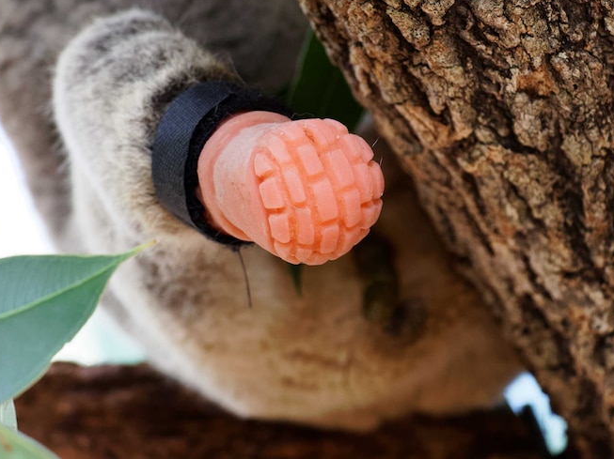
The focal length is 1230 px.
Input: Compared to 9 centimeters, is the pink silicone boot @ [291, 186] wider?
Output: Nope
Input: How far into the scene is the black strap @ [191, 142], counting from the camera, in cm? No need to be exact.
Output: 36 centimeters
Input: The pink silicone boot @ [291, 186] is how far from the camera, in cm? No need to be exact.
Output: 31 centimeters
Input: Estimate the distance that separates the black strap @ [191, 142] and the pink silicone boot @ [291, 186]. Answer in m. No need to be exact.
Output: 0.06 meters
